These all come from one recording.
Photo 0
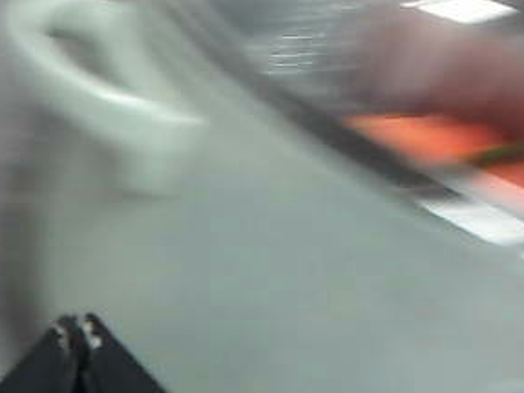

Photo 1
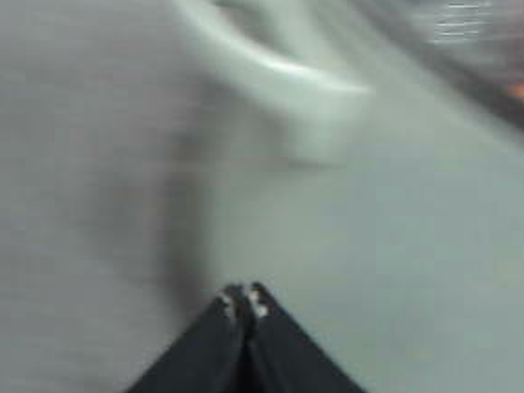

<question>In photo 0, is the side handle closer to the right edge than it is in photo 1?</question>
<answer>no</answer>
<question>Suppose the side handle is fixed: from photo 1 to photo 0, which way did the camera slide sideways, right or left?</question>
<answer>right</answer>
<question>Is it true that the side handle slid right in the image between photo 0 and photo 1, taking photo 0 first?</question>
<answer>yes</answer>
